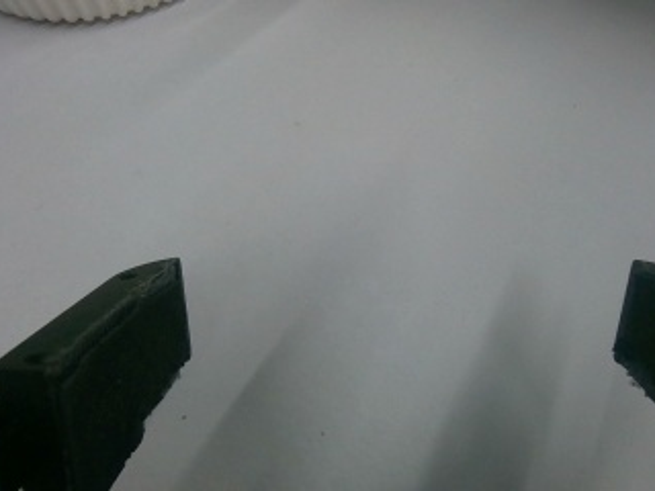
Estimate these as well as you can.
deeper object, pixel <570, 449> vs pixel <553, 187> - Pixel <553, 187>.
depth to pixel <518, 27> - 21.3 centimetres.
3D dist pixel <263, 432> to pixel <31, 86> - 16.6 centimetres.
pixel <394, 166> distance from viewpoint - 16.3 centimetres.
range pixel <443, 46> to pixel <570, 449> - 17.4 centimetres.
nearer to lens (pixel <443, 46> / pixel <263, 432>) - Pixel <263, 432>.
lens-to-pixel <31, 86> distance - 18.5 centimetres.
